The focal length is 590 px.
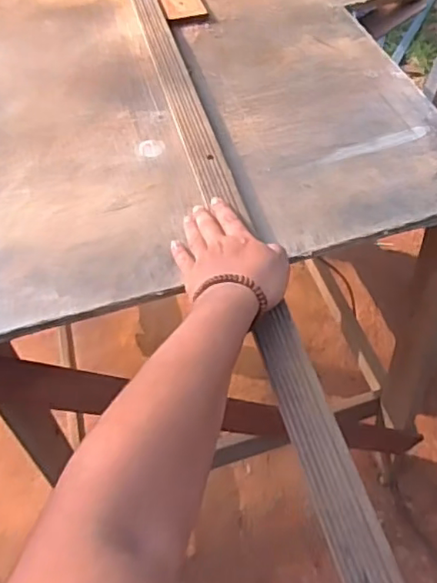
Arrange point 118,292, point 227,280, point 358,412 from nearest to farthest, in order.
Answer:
point 227,280 → point 118,292 → point 358,412

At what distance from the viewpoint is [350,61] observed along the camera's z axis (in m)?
0.846

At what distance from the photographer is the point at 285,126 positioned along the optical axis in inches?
30.83

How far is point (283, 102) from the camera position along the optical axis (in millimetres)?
814

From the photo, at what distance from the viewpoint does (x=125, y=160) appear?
75.3 centimetres

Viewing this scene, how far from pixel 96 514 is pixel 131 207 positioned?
17.00 inches

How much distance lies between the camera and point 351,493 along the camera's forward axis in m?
0.461

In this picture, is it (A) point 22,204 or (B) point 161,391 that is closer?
(B) point 161,391

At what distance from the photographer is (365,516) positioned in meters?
0.449

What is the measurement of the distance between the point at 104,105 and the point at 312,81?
0.303 metres

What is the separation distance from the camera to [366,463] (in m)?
1.380

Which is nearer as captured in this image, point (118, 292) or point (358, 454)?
point (118, 292)

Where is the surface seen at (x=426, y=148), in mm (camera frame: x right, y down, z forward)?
(268, -184, 718)

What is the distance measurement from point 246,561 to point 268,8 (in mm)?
1115

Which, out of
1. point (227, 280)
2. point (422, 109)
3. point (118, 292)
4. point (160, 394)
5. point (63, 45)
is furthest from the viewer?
point (63, 45)

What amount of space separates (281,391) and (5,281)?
318mm

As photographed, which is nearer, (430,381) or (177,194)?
(177,194)

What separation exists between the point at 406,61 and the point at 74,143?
89.57 inches

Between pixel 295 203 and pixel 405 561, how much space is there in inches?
40.12

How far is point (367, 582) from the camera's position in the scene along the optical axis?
42.6 cm

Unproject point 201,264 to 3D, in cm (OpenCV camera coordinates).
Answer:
(-1.5, -2.7, 58.2)

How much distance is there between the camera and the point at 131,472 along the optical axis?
35.3cm

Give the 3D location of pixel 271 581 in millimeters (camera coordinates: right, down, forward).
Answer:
(116, 599, 1308)
